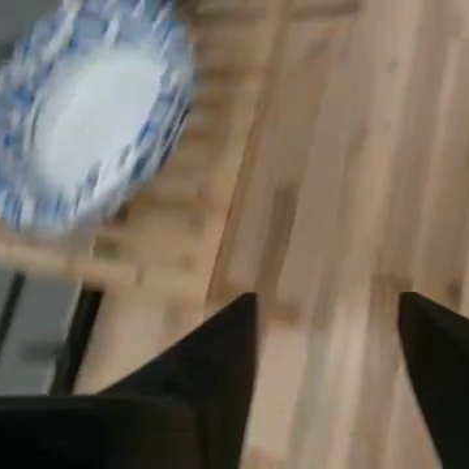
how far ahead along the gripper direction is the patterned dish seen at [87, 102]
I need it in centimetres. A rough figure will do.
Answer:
25
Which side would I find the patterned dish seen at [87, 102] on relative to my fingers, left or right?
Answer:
left
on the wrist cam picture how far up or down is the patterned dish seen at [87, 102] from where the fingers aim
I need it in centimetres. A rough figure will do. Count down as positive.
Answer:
-4
